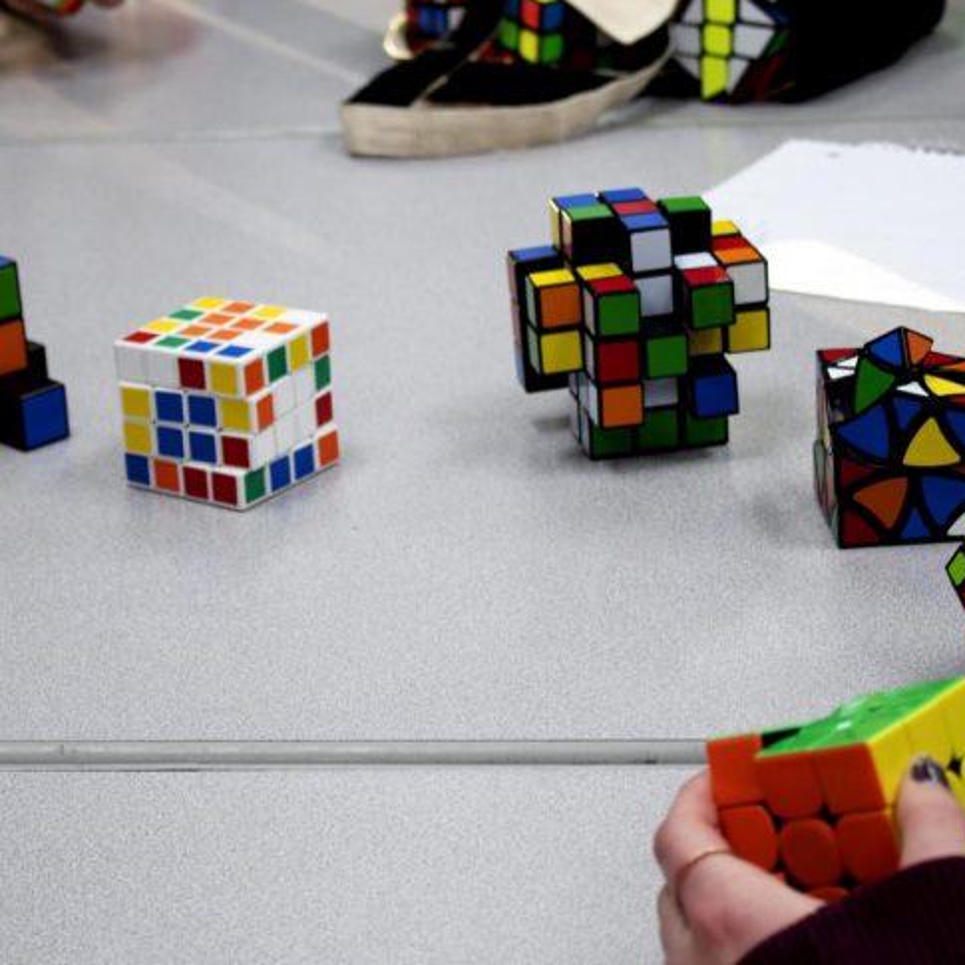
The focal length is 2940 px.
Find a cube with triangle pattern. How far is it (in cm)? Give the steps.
Pixel: (900, 440)
Opposite edges: (894, 329), (904, 542)
Size in the image = √((904 - 894)² + (542 - 329)²) = 213 px
Actual size ≈ 6.8 cm
Depth = focal length · actual size / size in the image = 2940 · 6.8 / 213 = 93.9 cm
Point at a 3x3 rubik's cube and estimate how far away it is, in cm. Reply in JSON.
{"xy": [854, 786], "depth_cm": 75.1}
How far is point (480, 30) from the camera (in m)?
1.36
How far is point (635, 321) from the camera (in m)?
0.98
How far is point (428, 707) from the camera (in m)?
0.88
